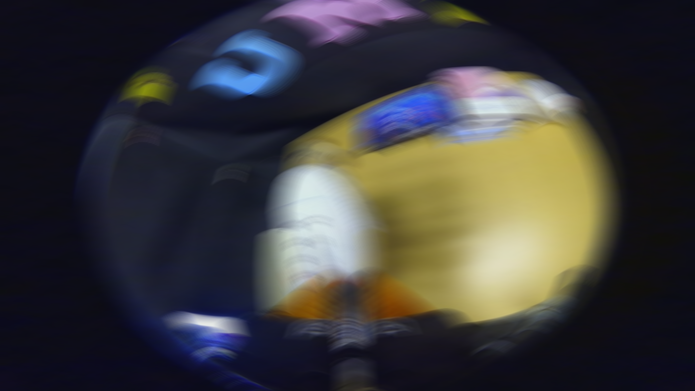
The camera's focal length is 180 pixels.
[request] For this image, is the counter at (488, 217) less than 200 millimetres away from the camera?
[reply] No
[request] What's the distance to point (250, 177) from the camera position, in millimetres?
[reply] Roughly 1049 millimetres from the viewpoint.
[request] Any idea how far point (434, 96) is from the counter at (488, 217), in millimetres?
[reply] Around 376 millimetres.
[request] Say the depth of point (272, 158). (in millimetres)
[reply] It's roughly 1072 millimetres from the lens.
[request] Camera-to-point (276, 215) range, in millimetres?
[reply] Estimated at 1095 millimetres.
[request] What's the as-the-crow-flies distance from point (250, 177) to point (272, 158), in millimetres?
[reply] About 211 millimetres, straight-line.
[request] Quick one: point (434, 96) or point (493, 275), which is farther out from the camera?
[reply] It's point (434, 96).
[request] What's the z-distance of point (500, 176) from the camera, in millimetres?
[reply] I'd say 287 millimetres.
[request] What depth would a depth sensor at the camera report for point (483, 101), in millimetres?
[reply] I'd say 248 millimetres.
